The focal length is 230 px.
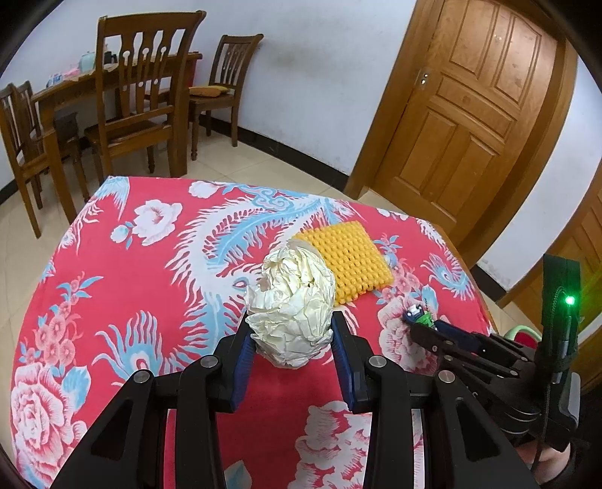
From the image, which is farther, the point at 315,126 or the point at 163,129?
the point at 315,126

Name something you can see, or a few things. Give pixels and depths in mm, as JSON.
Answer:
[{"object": "crumpled cream paper ball", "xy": [291, 305], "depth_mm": 99}, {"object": "brown wooden door", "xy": [470, 113], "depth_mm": 887}]

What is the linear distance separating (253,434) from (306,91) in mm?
1591

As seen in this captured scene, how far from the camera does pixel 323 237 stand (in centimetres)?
22.2

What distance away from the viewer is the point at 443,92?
92.8 cm

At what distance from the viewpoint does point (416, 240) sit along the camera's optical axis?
0.313 m

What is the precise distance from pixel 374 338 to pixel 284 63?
5.416 feet

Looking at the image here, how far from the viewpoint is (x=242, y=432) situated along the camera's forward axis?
0.381 ft

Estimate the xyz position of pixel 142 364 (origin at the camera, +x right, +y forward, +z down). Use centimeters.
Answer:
(-10.9, 12.5, 7.6)

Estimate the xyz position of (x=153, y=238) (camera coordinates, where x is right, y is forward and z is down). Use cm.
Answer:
(-14.3, 20.1, -1.9)

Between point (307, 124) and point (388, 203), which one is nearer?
point (307, 124)

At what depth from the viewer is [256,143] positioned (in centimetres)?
163.0

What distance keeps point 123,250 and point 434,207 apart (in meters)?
1.644

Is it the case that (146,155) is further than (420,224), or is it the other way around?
(146,155)

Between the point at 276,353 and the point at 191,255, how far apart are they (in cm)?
14.4

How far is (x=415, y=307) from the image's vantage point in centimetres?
21.0

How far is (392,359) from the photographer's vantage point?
0.177 m

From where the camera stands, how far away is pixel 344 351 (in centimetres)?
8.4
